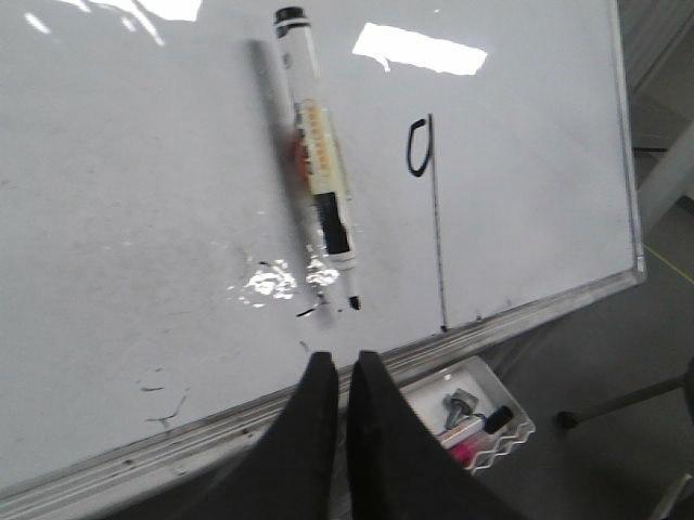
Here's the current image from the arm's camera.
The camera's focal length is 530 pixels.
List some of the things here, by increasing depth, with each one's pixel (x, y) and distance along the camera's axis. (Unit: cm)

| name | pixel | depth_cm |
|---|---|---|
| white marker | [322, 158] | 23.4 |
| white plastic tray | [425, 397] | 54.0 |

